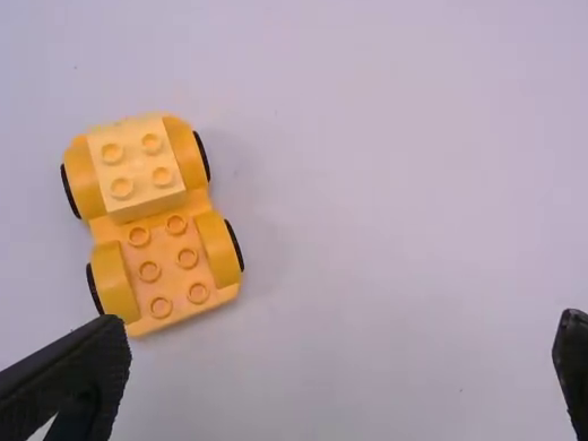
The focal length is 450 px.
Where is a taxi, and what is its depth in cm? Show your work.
Position in the image: (160, 225)
Edges: (112, 123), (183, 319)
Apparent size = sqrt((183 - 112)^2 + (319 - 123)^2) = 208 px
True size: about 8.9 cm
Distance from the camera = focal length * true size / apparent size = 450 * 8.9 / 208 = 19.3 cm
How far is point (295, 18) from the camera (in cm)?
28.6
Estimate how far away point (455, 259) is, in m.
0.25
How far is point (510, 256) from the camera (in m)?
0.26
